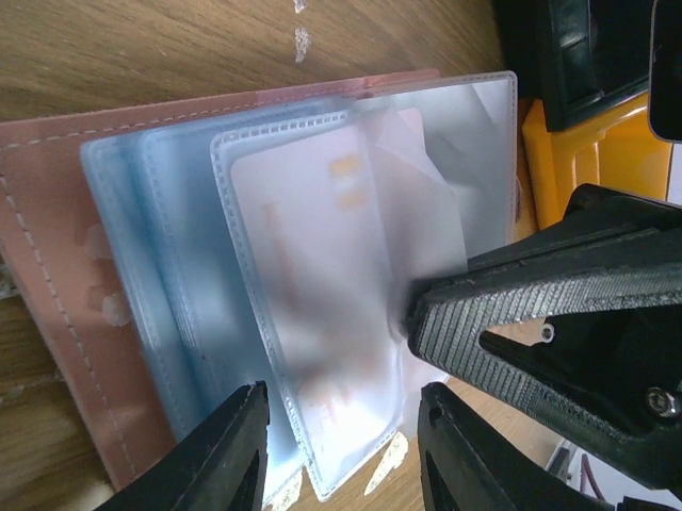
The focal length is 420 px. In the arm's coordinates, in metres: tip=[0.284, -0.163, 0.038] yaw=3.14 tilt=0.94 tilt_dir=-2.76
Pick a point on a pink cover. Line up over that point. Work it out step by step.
Pink cover: at (48, 213)
Going straight down, the gripper lands at: (320, 401)
Gap right in the picture ≈ -0.045 m
Gap up in the picture ≈ 0.046 m
Picture right, in the arm's axes = (cos(yaw), sin(yaw)) = (cos(3.14), sin(3.14)) = (-1.000, 0.002)
Picture up, in the arm's axes = (-sin(yaw), cos(yaw)) = (-0.002, -1.000)
Move = gap right × picture right + gap up × picture up = -0.045 × (-1.000, 0.002) + 0.046 × (-0.002, -1.000) = (0.045, -0.046) m
Goal = tip + move = (0.284, -0.163) + (0.045, -0.046) = (0.329, -0.209) m
Length of the move = √(0.045² + (-0.046)²) = 0.064 m
Lined up to begin with (within 0.02 m)? 0.064 ≥ 0.02, so no
